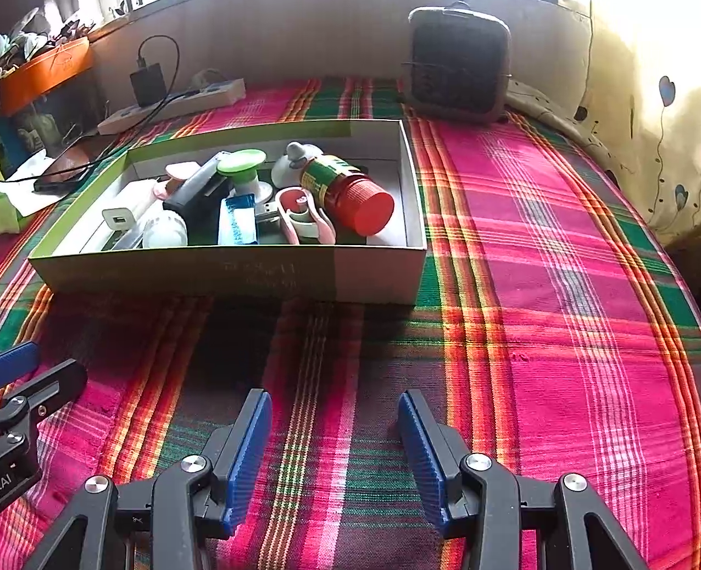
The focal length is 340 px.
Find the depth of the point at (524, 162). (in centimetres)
27.5
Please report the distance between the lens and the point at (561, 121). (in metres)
0.355
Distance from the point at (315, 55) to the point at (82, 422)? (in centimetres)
56.9
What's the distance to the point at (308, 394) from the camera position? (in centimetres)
12.9
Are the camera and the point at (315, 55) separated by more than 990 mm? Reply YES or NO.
NO
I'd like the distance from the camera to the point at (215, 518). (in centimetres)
5.7
